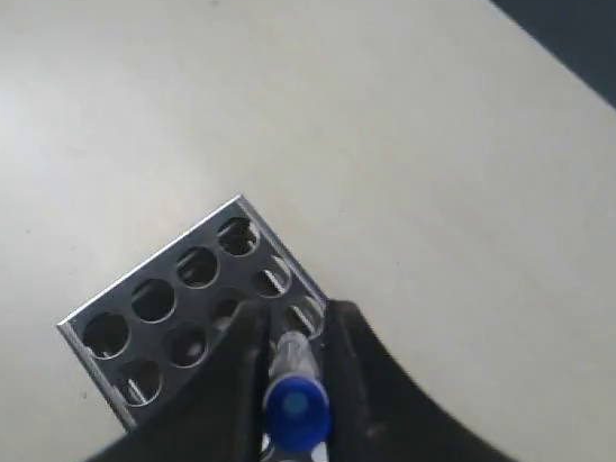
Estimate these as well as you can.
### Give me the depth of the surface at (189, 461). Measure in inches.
2.5

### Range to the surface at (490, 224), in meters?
0.398

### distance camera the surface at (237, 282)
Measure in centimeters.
28.0

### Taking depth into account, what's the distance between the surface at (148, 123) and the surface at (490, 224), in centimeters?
25.5

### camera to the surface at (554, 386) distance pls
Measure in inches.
14.5

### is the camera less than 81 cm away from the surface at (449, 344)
Yes.

